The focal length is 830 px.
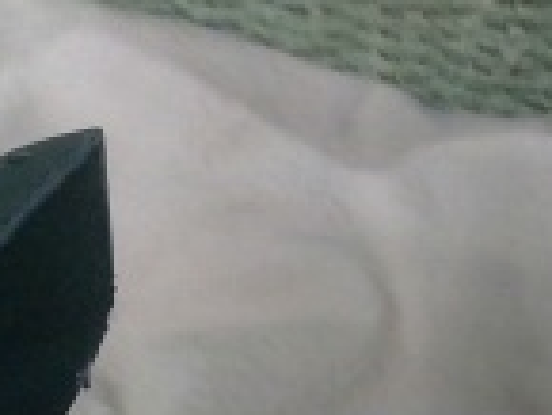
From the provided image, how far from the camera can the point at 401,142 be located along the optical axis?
0.208 metres

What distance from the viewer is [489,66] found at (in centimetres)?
20.2

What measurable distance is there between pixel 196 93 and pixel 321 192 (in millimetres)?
41

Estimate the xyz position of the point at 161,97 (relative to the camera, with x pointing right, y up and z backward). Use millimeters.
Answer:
(-29, 29, -214)

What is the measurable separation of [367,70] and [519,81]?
0.137ft

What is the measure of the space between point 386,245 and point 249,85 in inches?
2.24

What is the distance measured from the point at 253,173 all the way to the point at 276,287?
0.099 feet

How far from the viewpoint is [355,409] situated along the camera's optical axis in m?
0.177

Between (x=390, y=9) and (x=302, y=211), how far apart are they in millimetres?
54

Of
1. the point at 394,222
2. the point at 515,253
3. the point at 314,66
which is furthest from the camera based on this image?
the point at 314,66

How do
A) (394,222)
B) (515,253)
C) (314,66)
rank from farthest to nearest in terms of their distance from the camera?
(314,66) > (394,222) > (515,253)

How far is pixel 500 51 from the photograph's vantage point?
19.6 centimetres

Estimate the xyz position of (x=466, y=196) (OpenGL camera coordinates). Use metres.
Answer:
(0.043, 0.003, -0.185)

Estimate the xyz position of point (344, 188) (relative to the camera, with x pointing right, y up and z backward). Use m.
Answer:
(0.017, 0.005, -0.207)

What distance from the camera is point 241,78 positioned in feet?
0.712

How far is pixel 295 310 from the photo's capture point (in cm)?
19.5

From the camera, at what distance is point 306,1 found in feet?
0.682

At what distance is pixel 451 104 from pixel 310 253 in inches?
2.33

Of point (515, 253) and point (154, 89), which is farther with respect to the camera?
point (154, 89)

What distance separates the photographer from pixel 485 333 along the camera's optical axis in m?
0.165

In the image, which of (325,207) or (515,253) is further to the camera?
(325,207)

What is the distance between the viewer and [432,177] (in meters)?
0.193
